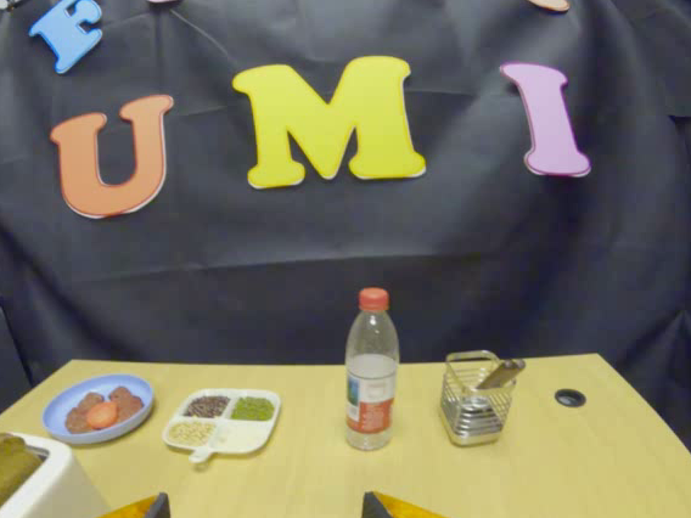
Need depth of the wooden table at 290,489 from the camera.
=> That's 37.7cm.
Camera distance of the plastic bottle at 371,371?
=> Around 43.1cm.
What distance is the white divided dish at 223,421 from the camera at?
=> Its depth is about 49.4cm.
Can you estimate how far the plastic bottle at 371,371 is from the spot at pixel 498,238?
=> Best guess: 51.8cm.
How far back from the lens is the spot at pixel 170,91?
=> I'd estimate 75.3cm.
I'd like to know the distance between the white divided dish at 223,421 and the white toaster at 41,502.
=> They're about 34.5cm apart.
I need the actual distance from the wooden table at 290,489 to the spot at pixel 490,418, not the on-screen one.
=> Looks like 27.7cm.
